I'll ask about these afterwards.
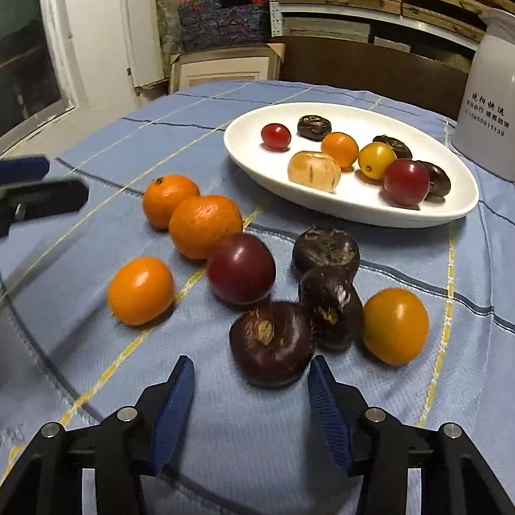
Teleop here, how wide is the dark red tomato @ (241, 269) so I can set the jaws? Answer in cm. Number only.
4

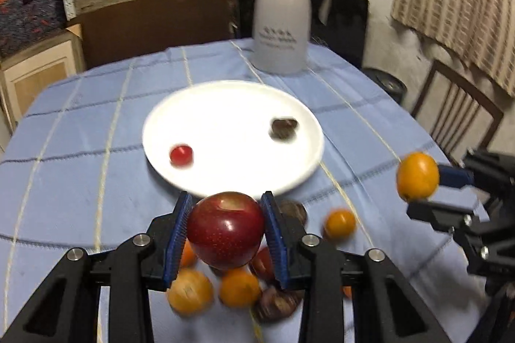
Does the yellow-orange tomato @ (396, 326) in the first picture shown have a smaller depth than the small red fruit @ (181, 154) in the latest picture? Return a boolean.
true

